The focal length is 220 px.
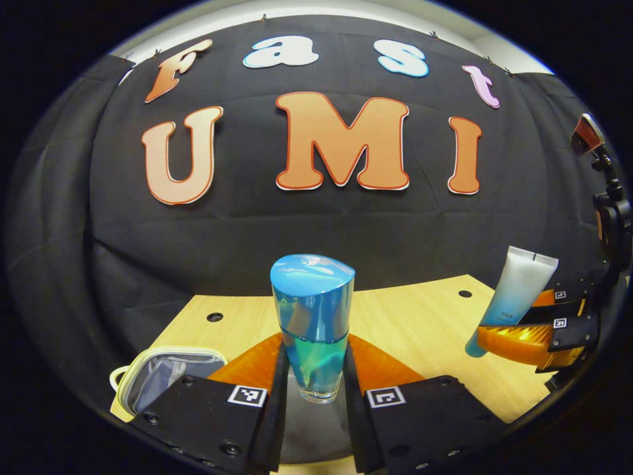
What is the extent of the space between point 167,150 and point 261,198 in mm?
367

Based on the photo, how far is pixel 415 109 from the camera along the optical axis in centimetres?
49.9

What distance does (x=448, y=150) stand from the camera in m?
0.547

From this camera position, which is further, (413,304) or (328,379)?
(413,304)

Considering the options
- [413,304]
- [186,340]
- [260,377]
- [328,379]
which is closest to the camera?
[260,377]

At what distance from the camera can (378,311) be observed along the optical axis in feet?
2.034

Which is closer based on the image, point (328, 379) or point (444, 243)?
point (328, 379)

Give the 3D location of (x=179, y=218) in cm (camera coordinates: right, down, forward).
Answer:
(-43.6, -7.0, 56.7)

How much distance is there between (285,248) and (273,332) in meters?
0.291

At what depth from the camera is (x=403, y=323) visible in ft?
1.780

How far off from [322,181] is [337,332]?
0.528m

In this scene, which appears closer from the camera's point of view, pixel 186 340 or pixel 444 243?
pixel 186 340

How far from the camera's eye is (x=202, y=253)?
622mm

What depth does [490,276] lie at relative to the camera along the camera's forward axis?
782 millimetres

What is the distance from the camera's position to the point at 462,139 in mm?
530

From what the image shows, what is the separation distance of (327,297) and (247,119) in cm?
60.2

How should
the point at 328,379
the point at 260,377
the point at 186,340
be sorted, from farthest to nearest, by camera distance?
the point at 186,340
the point at 328,379
the point at 260,377

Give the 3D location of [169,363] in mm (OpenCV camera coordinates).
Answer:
(-339, 327, 311)

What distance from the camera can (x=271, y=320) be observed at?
598 mm

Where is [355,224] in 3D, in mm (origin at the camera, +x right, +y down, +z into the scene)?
(117, -45, 631)

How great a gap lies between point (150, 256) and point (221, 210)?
365mm

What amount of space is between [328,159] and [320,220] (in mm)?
203

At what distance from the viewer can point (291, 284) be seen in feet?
0.296
